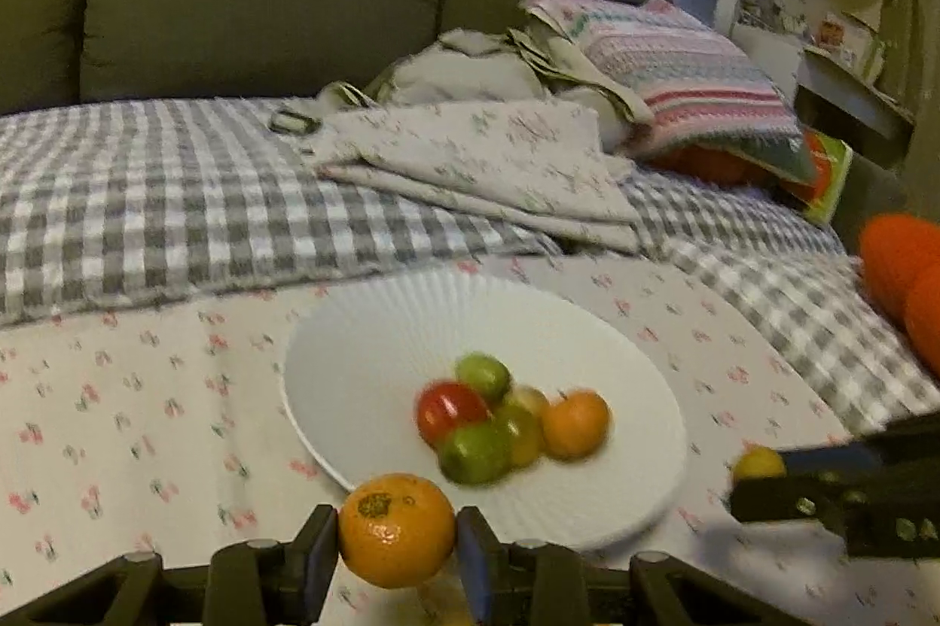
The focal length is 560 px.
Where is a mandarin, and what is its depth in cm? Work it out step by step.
Position in the image: (397, 529)
Endpoints: (393, 473), (401, 587)
Size in the image = sqrt((401 - 393)^2 + (587 - 473)^2) = 114 px
True size ≈ 3.2 cm
Depth = focal length * true size / size in the image = 560 * 3.2 / 114 = 15.7 cm
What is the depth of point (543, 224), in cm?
46.4
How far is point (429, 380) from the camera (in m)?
0.33
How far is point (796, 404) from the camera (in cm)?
33.1
